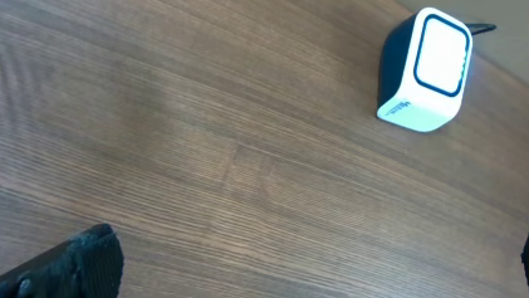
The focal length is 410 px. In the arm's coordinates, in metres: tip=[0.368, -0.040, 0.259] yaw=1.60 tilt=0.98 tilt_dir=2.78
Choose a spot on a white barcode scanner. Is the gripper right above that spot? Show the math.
White barcode scanner: pixel (429, 44)
Where the gripper would land: (145, 270)
Offset right in the picture ~ 0.243 m
Offset up in the picture ~ 0.238 m
Picture right, in the arm's axes = (cos(yaw), sin(yaw)) = (cos(1.60), sin(1.60)) = (-0.029, 1.000)
Picture up, in the arm's axes = (-sin(yaw), cos(yaw)) = (-1.000, -0.029)
Move = offset right * picture right + offset up * picture up = 0.243 * (-0.029, 1.000) + 0.238 * (-1.000, -0.029) = (-0.245, 0.236) m
Target = tip + move = (0.368, -0.040) + (-0.245, 0.236) = (0.123, 0.196) m
Length of the move = sqrt((-0.245)**2 + 0.236**2) = 0.340 m
Lined up (within 0.02 m)? 0.340 >= 0.02, so no
